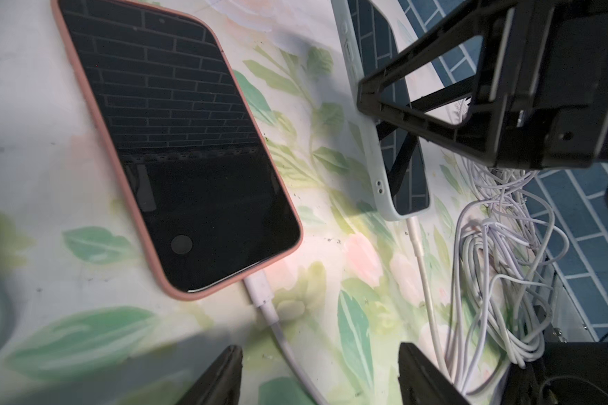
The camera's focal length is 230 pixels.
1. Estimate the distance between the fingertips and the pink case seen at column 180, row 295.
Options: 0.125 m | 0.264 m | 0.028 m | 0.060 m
0.060 m
